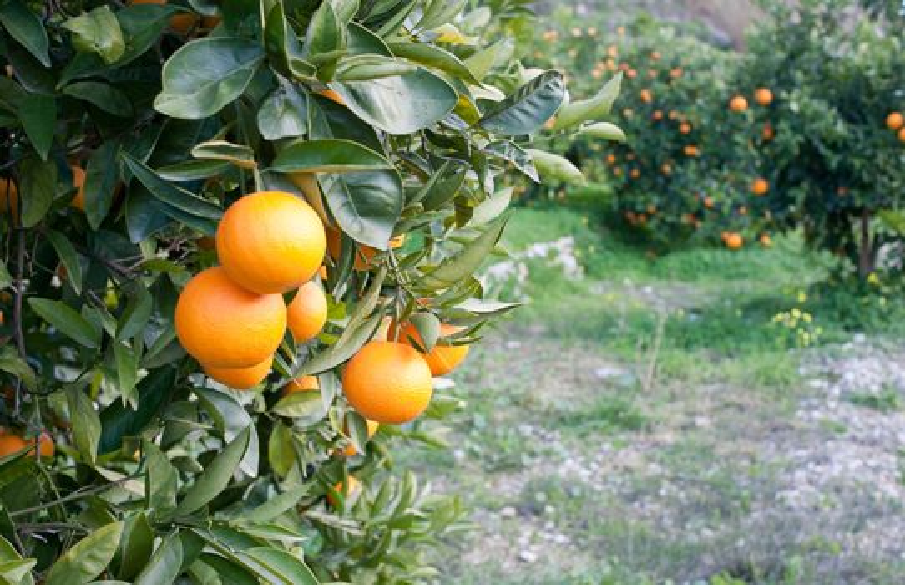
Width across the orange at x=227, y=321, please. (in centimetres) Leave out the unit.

7.9

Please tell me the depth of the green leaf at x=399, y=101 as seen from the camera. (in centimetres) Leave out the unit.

111.3

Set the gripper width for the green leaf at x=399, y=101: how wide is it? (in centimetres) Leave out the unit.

4.1

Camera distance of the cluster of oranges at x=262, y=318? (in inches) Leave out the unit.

43.5

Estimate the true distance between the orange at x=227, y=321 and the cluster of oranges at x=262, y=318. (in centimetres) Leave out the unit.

2.6

